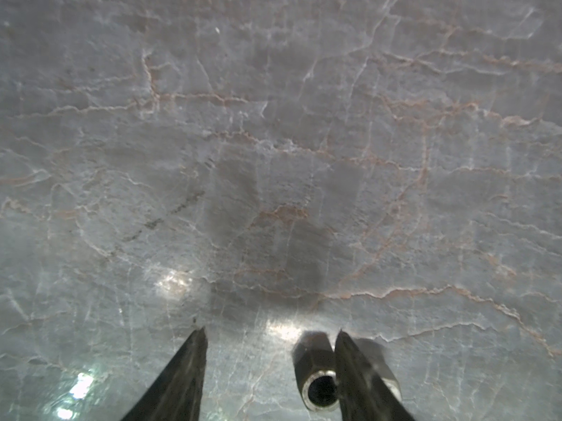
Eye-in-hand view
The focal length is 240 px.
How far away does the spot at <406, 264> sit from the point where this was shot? 0.108 m
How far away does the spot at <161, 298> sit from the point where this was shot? 0.099 m
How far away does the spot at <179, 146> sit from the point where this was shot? 0.089 m
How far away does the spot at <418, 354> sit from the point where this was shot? 0.116 m
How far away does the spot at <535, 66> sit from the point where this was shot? 0.099 m
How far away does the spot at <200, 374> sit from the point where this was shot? 0.087 m
